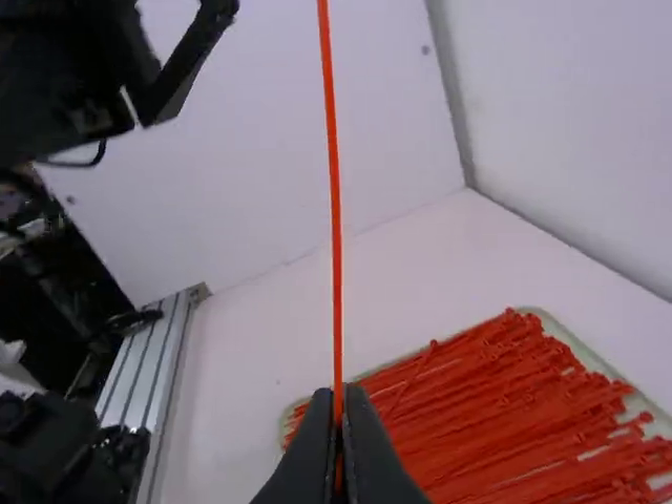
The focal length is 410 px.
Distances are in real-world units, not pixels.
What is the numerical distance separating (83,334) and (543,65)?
217.1 centimetres

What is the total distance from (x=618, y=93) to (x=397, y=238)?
1.441ft

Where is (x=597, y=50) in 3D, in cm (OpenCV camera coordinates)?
(31.2, -24.7, 48.8)

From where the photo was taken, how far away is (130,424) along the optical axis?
575 mm

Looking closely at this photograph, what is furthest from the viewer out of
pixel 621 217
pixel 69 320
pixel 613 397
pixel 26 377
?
pixel 69 320

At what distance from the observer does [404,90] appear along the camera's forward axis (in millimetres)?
802

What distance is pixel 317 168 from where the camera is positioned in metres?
0.830

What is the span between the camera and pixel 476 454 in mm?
405

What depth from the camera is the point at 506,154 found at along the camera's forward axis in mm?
761

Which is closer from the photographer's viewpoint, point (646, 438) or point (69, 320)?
point (646, 438)

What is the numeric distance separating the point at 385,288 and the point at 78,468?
1.580 feet

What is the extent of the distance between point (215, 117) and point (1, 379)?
1.728 ft

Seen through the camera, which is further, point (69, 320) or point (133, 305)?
point (69, 320)

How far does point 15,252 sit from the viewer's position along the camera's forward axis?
1745 millimetres

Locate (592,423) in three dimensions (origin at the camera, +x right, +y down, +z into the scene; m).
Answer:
(0.246, 0.161, 0.393)

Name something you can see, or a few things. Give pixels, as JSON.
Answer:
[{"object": "strip", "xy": [333, 210]}]

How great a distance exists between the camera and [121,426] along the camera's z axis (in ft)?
1.844

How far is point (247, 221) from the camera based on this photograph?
84.6 cm
